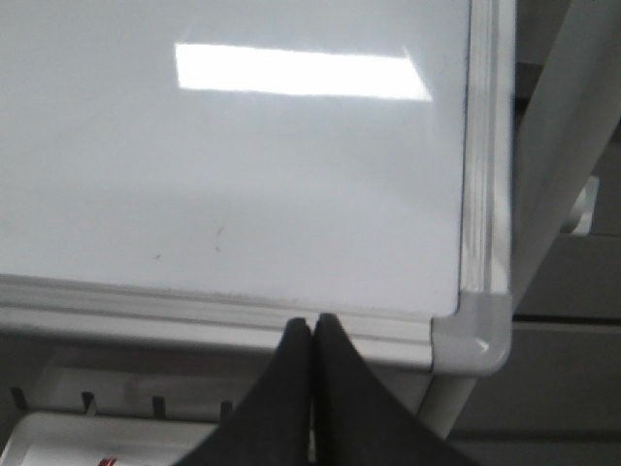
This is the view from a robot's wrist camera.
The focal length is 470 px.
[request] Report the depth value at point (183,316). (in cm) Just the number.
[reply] 17.3
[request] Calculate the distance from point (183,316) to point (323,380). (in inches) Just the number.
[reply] 3.9
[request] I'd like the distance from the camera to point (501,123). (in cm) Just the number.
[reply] 19.9
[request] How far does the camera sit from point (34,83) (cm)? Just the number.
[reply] 18.9
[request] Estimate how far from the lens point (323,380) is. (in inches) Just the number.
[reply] 3.4
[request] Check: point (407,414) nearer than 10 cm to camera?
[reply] yes
